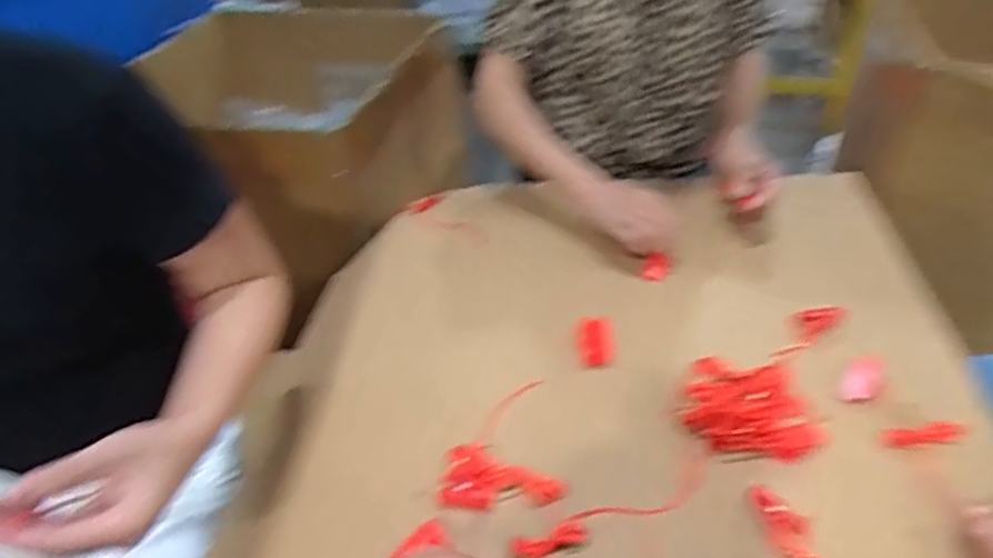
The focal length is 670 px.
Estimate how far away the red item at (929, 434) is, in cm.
60.0
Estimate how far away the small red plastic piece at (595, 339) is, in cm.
69.8
